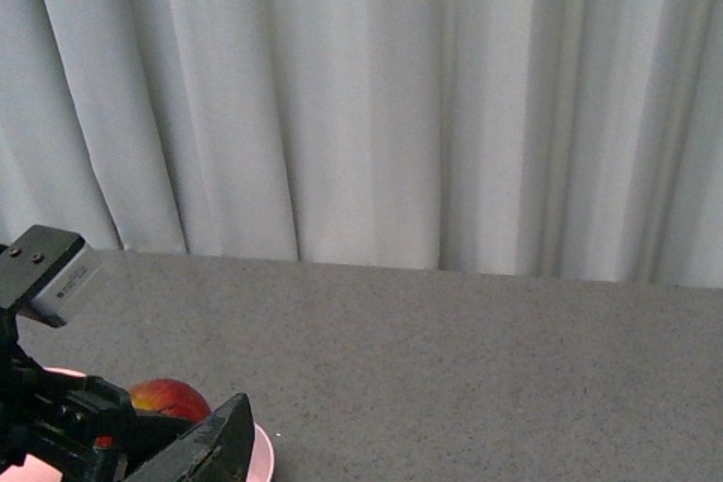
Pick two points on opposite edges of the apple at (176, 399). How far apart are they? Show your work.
Real size ≈ 5.0 cm
Endpoints: (131, 389), (209, 407)
Size in the image = √((209 − 131)² + (407 − 389)²) = 80 px
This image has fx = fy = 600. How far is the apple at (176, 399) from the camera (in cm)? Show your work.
Distance = focal length × real size / size in the image = 600 × 5.0 / 80 = 37.5 cm
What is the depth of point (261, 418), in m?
0.508
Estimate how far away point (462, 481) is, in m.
0.452
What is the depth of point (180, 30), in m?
0.589
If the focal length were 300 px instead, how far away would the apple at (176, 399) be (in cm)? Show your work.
Distance = focal length × real size / size in the image = 300 × 5.0 / 80 = 18.8 cm
